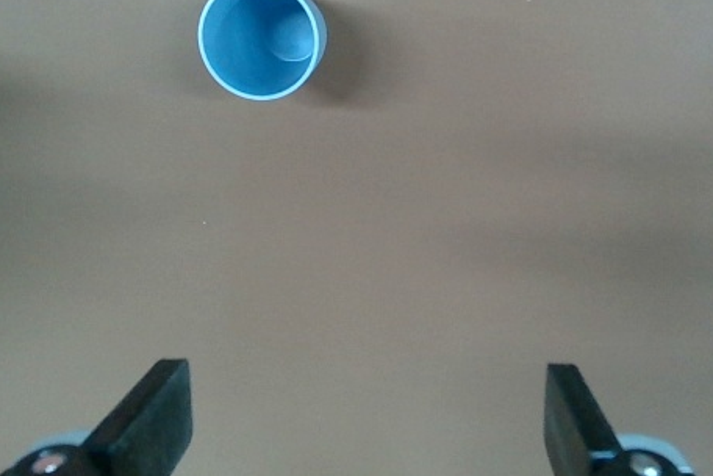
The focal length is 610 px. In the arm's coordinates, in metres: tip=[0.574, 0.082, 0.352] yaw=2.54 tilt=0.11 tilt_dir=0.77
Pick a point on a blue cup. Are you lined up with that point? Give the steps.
Blue cup: at (261, 30)
Where the gripper would land: (405, 134)
Offset right in the picture ≈ -0.114 m
Offset up in the picture ≈ 0.087 m
Picture right, in the arm's axes = (cos(yaw), sin(yaw)) = (cos(2.54), sin(2.54)) = (-0.824, 0.566)
Picture up, in the arm's axes = (-sin(yaw), cos(yaw)) = (-0.566, -0.824)
Move = offset right × picture right + offset up × picture up = -0.114 × (-0.824, 0.566) + 0.087 × (-0.566, -0.824) = (0.045, -0.136) m
Goal = tip + move = (0.574, 0.082) + (0.045, -0.136) = (0.619, -0.054) m
Length of the move = √(0.045² + (-0.136)²) = 0.143 m
Lined up (within 0.02 m)? 0.143 ≥ 0.02, so no
